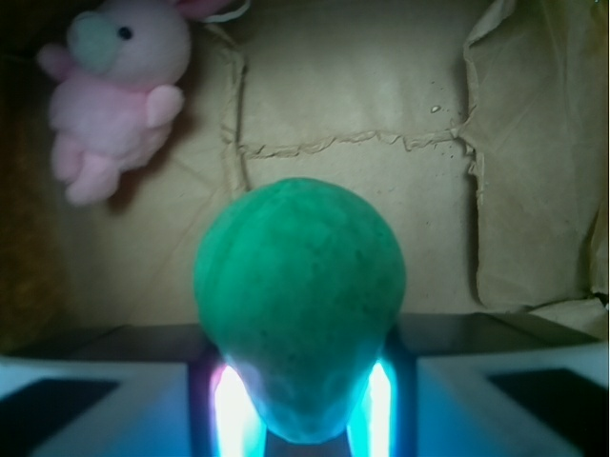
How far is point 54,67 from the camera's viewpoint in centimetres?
11.4

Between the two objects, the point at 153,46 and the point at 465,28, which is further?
the point at 465,28

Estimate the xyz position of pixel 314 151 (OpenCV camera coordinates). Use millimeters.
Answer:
(12, -38, 149)

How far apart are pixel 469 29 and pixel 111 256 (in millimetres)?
205

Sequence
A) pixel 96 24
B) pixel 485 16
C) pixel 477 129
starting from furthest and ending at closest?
1. pixel 477 129
2. pixel 485 16
3. pixel 96 24

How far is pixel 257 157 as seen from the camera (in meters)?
0.149

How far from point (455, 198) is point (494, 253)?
31 mm

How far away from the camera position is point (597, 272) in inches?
5.10

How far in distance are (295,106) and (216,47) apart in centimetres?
4.5

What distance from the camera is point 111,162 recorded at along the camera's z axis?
12.6cm

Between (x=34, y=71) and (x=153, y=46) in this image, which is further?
(x=34, y=71)

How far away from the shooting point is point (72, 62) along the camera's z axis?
0.114 meters

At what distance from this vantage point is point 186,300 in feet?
0.490

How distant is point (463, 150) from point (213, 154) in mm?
119

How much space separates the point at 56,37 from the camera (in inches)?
5.24

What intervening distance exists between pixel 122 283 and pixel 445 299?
15.7 cm

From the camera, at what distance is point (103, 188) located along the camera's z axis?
0.423 feet

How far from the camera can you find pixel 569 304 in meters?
0.134

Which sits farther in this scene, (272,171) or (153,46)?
(272,171)

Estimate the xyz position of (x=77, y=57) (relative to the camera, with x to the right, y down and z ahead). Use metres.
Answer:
(-0.073, -0.061, 0.101)

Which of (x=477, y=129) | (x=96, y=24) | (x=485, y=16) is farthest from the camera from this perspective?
(x=477, y=129)

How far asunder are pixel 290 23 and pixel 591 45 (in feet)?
0.464

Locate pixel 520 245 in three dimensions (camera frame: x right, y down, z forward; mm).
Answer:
(109, 6, 142)
